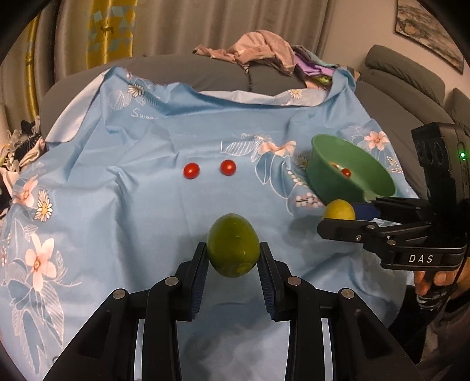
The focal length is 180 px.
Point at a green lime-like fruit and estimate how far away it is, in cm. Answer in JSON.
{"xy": [232, 238], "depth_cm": 9.8}
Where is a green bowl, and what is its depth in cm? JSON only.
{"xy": [369, 181], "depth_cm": 33.9}
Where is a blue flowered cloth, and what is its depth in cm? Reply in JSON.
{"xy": [106, 214], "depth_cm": 19.0}
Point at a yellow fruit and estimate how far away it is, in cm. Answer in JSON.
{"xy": [338, 209], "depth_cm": 14.4}
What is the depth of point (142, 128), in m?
0.381
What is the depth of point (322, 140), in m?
0.344
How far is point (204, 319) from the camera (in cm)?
15.2
